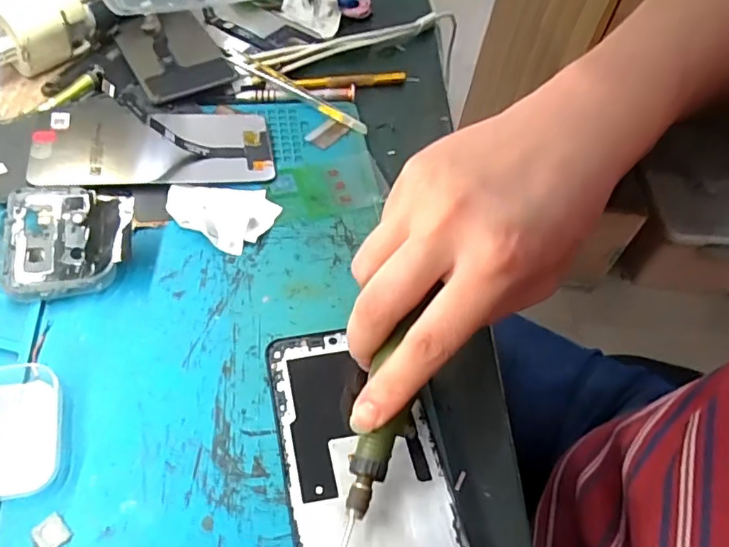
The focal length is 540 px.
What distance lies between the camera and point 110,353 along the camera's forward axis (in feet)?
0.911

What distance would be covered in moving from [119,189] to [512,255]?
260 mm

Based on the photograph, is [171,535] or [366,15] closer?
[171,535]

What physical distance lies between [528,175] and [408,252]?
57 mm

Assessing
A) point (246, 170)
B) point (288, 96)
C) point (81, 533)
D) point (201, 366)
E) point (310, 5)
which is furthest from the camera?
point (310, 5)

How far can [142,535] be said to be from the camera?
0.731 feet

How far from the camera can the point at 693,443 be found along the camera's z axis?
310mm

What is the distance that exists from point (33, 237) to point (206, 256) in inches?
3.83

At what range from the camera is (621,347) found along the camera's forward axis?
113.5cm

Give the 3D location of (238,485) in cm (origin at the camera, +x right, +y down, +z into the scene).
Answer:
(-5.9, 9.9, 24.3)

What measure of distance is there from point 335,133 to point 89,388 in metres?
0.255

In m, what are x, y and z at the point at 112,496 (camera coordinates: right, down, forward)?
(-0.115, 0.102, 0.231)

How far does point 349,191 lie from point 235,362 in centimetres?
14.7

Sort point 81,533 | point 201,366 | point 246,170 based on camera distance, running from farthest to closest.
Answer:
point 246,170 → point 201,366 → point 81,533

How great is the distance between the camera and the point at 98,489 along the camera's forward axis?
0.232 metres

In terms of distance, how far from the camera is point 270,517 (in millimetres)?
236

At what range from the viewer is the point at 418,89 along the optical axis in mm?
464

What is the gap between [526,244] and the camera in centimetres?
21.6

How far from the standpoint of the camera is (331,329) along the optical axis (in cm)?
30.1

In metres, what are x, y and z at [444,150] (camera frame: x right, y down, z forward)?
(0.034, -0.053, 0.249)

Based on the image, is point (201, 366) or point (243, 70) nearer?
point (201, 366)

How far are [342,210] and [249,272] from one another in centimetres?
7.8
